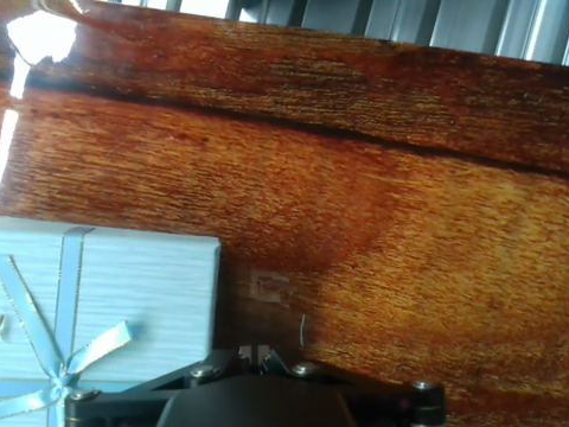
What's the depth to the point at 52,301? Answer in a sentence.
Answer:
The point at 52,301 sits about 26.2 cm away.
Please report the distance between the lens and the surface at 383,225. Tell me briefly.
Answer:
Looks like 33.8 cm.
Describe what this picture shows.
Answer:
A pale blue gift box tied with a ribbon bow sits on a glossy brown wooden surface, with a dark gripper at the bottom edge and grey ridged material at the top.
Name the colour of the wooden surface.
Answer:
Reddish brown
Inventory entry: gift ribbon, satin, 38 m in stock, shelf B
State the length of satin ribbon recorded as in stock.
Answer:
38 m
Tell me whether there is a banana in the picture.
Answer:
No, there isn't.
